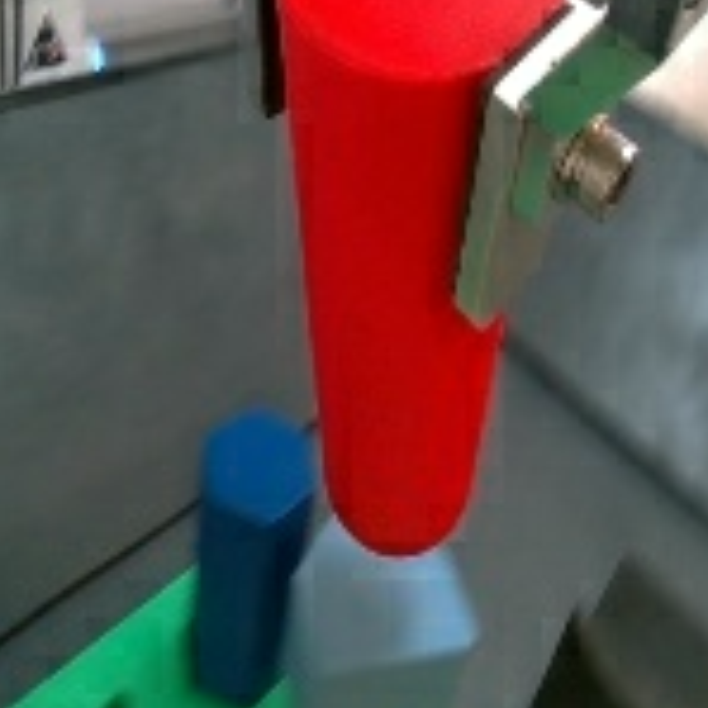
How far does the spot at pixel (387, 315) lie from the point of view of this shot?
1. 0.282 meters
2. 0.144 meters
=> 2. 0.144 meters
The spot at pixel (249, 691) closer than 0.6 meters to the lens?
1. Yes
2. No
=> 1. Yes
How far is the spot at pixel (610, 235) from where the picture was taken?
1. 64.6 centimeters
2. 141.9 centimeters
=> 1. 64.6 centimeters
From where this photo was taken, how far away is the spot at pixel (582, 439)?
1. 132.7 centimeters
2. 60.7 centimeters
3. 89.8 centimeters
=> 2. 60.7 centimeters
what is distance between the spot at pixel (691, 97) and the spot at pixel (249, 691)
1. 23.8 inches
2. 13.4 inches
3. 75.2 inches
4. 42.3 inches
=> 1. 23.8 inches
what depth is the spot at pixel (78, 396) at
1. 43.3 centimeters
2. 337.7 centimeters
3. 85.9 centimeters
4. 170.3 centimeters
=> 1. 43.3 centimeters
